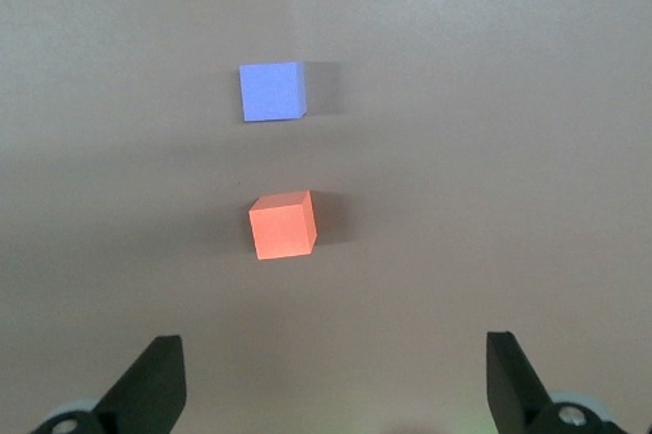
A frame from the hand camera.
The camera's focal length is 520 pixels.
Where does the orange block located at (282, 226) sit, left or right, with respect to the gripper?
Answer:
left
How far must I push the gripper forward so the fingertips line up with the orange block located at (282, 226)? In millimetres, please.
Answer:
411mm
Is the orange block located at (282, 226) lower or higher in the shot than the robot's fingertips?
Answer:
higher
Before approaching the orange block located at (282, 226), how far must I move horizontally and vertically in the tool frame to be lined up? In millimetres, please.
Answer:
84mm left / 69mm down
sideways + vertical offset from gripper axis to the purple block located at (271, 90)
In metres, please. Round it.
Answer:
0.09m left / 0.08m up
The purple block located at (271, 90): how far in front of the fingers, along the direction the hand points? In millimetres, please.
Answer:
399mm
